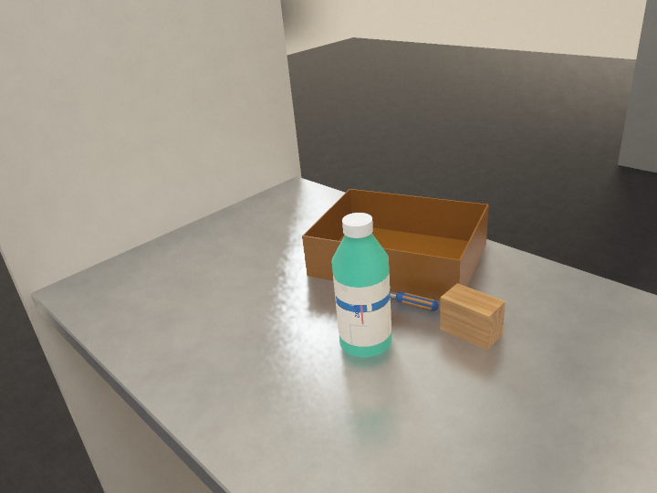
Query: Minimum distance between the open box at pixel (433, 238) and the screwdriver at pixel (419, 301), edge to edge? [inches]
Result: 0.4 inches
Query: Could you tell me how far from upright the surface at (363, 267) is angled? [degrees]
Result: 29 degrees
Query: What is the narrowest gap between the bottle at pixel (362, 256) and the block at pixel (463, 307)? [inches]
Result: 2.2 inches
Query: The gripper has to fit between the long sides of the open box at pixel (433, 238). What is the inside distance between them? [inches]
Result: 5.9 inches
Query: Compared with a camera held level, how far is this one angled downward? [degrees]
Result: 29 degrees
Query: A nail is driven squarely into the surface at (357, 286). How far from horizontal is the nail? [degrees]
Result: 0 degrees
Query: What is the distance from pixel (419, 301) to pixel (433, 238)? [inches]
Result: 6.8 inches
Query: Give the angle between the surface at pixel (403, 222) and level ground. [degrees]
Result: 90 degrees
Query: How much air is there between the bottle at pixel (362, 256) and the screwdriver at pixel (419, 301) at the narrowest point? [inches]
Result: 1.8 inches
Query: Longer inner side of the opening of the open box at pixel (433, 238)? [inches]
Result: 8.0 inches
